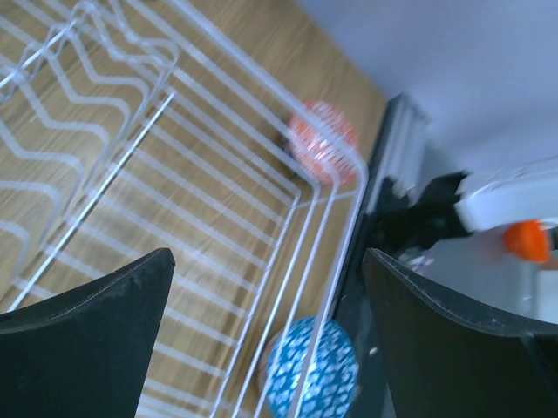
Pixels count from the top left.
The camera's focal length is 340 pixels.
Q: In this view, are the fingertips located to the right of the blue bowl @ 328,394?
A: nope
Q: Picture-wise, does getting the blue bowl @ 328,394 to the dish rack @ 144,131 require moving it down or up?
A: up
Q: Which way must the dish rack @ 144,131 move to be centred horizontally in the photo, right or left?
A: right
Q: Is 10 centimeters of forward travel enough to carry the fingertips beyond the point where they line up with the dish rack @ 144,131?
A: nope
